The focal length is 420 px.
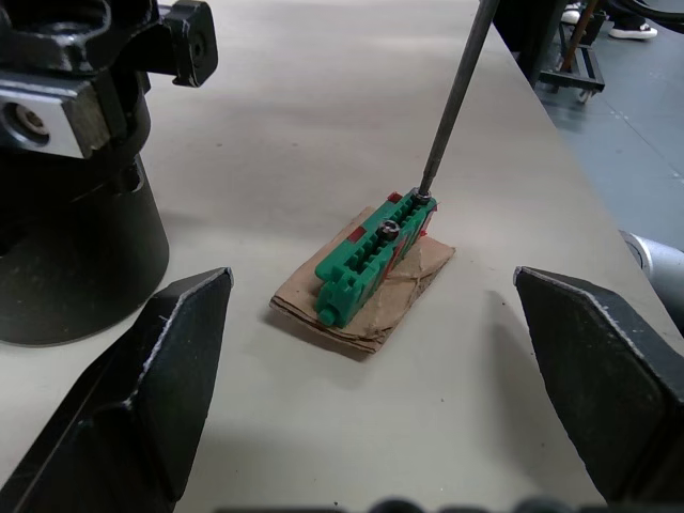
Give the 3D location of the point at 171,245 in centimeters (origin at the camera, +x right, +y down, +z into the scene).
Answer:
(-4.7, -0.2, 11.6)

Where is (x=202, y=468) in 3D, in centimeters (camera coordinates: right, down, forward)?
(-2.6, 4.0, 7.8)

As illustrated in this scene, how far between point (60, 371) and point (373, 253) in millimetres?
74

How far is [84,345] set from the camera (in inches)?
3.68

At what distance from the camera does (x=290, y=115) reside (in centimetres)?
16.7

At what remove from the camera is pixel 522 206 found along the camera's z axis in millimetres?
139

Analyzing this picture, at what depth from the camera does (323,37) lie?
227mm

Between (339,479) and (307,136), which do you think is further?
(307,136)

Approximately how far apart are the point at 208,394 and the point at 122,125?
0.174ft

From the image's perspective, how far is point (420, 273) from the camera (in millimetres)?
110

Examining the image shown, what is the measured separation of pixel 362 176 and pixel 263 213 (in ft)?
0.12

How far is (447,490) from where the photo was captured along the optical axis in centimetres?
7.8

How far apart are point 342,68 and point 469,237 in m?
0.12

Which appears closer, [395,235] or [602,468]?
[602,468]

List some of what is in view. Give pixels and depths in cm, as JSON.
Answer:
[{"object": "small green tray", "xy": [373, 258], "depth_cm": 9.9}]

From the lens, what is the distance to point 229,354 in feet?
0.31

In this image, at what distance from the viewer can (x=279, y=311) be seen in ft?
0.34
